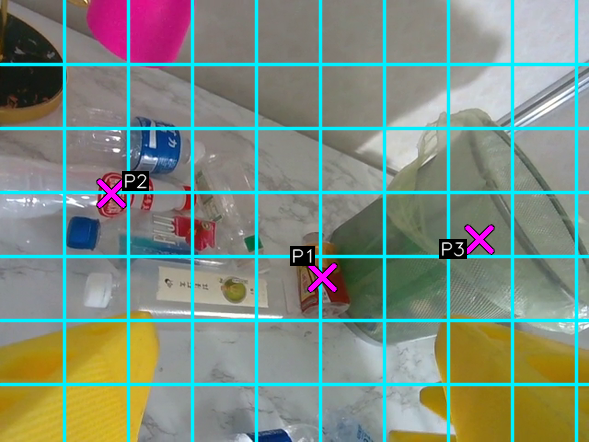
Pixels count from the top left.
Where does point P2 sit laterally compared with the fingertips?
Left by 0.184m

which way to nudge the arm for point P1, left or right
Right

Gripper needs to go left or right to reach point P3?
Right

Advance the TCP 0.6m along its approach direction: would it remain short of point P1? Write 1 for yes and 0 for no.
0

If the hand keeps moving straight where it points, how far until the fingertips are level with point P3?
0.250m

